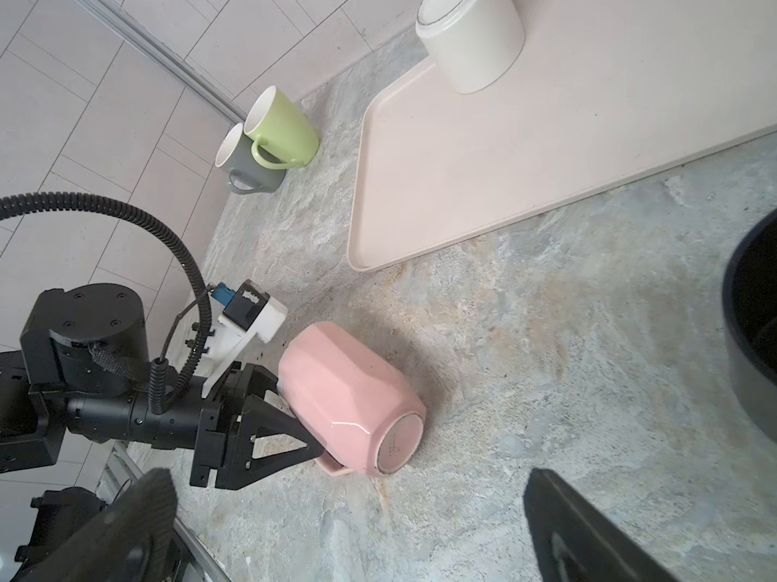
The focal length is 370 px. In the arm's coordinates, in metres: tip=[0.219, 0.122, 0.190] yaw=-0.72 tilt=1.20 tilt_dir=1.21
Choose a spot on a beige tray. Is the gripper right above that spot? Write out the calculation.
Beige tray: at (701, 37)
Spot straight below the gripper: (571, 519)
Offset right in the picture ≈ 0.168 m
Offset up in the picture ≈ 0.263 m
Picture right, in the arm's axes = (cos(yaw), sin(yaw)) = (cos(-0.72), sin(-0.72)) = (0.752, -0.659)
Picture up, in the arm's axes = (-sin(yaw), cos(yaw)) = (0.659, 0.752)
Move = offset right * picture right + offset up * picture up = 0.168 * (0.752, -0.659) + 0.263 * (0.659, 0.752) = (0.300, 0.087) m
Goal = tip + move = (0.219, 0.122) + (0.300, 0.087) = (0.519, 0.209) m
Length of the move = sqrt(0.300^2 + 0.087^2) = 0.312 m
Lined up (within 0.02 m)? 0.312 >= 0.02, so no
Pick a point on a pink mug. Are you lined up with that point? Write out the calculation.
Pink mug: at (356, 404)
Spot straight below the gripper: (571, 519)
Offset right in the picture ≈ -0.106 m
Offset up in the picture ≈ 0.066 m
Picture right, in the arm's axes = (cos(yaw), sin(yaw)) = (cos(-0.72), sin(-0.72)) = (0.752, -0.659)
Picture up, in the arm's axes = (-sin(yaw), cos(yaw)) = (0.659, 0.752)
Move = offset right * picture right + offset up * picture up = -0.106 * (0.752, -0.659) + 0.066 * (0.659, 0.752) = (-0.036, 0.119) m
Goal = tip + move = (0.219, 0.122) + (-0.036, 0.119) = (0.183, 0.241) m
Length of the move = sqrt((-0.036)^2 + 0.119^2) = 0.124 m
Lined up (within 0.02 m)? 0.124 >= 0.02, so no
